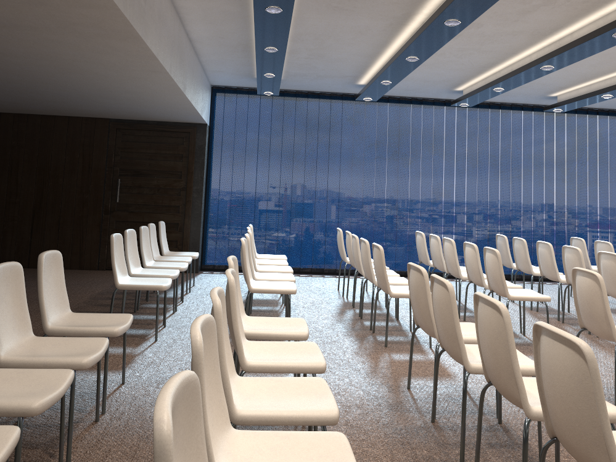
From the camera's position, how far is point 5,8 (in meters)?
3.39

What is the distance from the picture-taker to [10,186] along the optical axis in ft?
28.4

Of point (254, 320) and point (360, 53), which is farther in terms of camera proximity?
point (360, 53)

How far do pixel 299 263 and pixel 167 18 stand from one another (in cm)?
534

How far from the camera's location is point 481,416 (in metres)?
2.83

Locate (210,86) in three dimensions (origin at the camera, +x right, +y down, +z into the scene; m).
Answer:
(-1.67, -2.46, 8.98)

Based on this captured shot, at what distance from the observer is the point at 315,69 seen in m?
7.54

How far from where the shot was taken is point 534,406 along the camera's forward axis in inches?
95.1

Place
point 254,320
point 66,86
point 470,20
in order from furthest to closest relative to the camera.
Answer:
point 66,86, point 470,20, point 254,320

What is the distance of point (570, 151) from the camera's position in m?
9.64

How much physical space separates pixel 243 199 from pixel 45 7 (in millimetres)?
5969

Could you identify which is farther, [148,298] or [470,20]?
[148,298]

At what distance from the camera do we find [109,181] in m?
8.78

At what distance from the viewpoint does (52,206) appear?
8.72m

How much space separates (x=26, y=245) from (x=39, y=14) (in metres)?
6.12

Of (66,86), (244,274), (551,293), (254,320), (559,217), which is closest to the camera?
(254,320)

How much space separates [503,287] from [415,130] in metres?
4.70

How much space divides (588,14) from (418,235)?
374 centimetres

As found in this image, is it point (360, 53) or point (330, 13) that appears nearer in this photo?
point (330, 13)

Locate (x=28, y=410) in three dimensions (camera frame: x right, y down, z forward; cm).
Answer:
(-107, 68, 220)

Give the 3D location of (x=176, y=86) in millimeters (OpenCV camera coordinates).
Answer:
(-1446, -1574, 5753)

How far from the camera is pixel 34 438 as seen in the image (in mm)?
3009

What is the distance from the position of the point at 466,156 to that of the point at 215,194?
14.8ft
